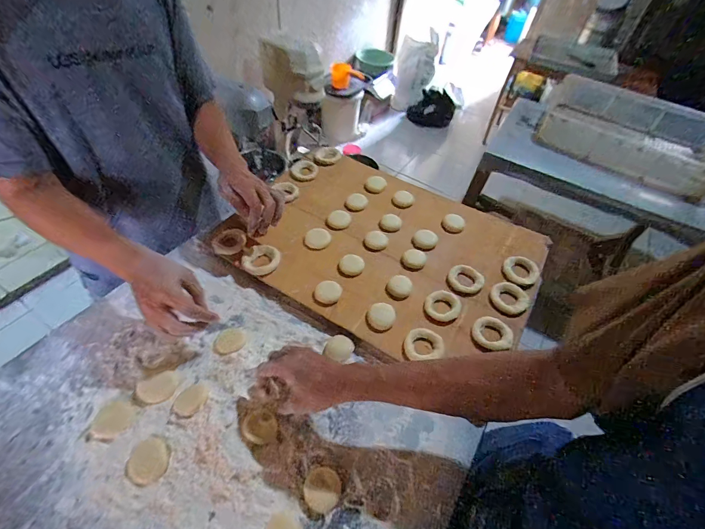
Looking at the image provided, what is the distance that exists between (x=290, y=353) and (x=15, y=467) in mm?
371

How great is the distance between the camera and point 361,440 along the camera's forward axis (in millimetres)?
488

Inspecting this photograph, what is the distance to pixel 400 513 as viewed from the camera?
0.43 metres

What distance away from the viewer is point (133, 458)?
441 mm

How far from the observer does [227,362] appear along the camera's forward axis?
0.53m

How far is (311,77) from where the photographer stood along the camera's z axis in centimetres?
175.1

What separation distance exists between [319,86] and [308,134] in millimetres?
381

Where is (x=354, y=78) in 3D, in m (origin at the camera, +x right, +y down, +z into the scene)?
(0.019, -1.316, 2.425)

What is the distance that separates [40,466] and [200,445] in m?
0.20

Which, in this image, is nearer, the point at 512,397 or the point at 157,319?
the point at 512,397

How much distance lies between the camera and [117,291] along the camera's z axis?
1.977 feet

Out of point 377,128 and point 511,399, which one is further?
point 377,128

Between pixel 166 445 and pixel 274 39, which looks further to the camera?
pixel 274 39

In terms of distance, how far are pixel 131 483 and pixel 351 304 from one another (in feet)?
1.25

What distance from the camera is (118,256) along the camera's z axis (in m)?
0.51

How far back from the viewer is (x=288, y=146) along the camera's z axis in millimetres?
2213

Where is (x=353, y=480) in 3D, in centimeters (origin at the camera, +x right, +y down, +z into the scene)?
(0.2, 28.8, 45.5)

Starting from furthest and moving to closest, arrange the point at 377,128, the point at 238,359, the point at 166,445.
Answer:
the point at 377,128
the point at 238,359
the point at 166,445

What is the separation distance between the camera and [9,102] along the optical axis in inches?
19.27

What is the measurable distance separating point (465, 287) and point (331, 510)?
0.41m

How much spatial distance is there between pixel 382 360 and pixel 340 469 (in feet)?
0.55

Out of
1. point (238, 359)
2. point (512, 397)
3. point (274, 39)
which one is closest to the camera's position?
point (512, 397)

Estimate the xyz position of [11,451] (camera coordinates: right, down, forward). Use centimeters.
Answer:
(-44.2, 24.3, 44.4)
